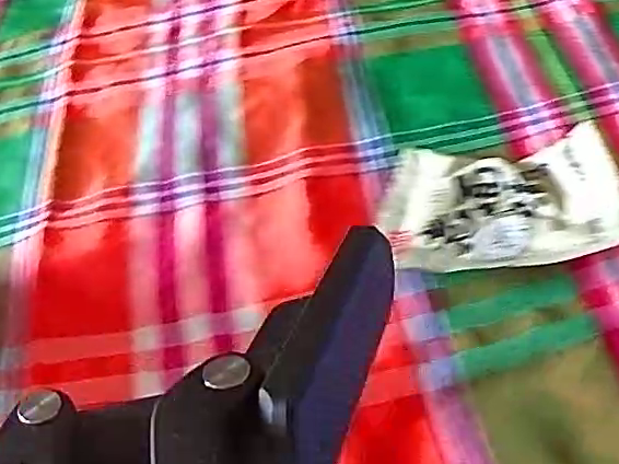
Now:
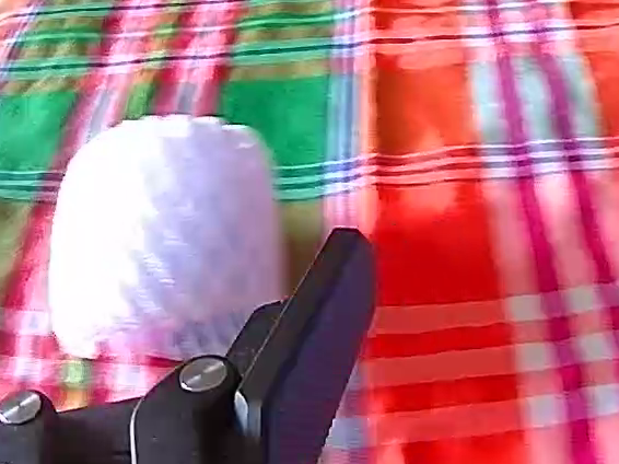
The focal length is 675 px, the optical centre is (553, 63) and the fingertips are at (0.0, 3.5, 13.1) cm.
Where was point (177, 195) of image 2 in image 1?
out of view
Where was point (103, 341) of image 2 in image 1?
out of view
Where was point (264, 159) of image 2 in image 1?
out of view
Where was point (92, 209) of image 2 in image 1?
out of view
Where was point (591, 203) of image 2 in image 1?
[219, 233]
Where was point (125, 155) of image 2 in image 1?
out of view
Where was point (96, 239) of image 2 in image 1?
out of view
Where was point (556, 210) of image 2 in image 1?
[186, 243]
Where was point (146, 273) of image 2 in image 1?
out of view
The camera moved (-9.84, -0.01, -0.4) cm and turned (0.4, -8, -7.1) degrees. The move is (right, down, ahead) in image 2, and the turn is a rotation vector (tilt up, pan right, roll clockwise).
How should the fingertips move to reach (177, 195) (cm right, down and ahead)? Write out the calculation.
Match in image 1: out of view, so can't triangulate
Depth by eye ~ 14.2 cm
Right of the camera ~ -9.0 cm
Down from the camera ~ 3.2 cm
From the fingertips = (right, down, depth) - fingertips = (-9.0, 3.2, 14.2) - (0.0, 3.5, 13.1) = (-9.0, -0.3, 1.1) cm
Is that point where the fingertips would close? no
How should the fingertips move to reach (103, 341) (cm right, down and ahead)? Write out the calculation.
Match in image 1: out of view, so can't triangulate
Depth by eye ~ 13.3 cm
Right of the camera ~ -11.5 cm
Down from the camera ~ 7.1 cm
From the fingertips = (right, down, depth) - fingertips = (-11.5, 7.1, 13.3) - (0.0, 3.5, 13.1) = (-11.5, 3.6, 0.2) cm
Is that point where the fingertips would close? no
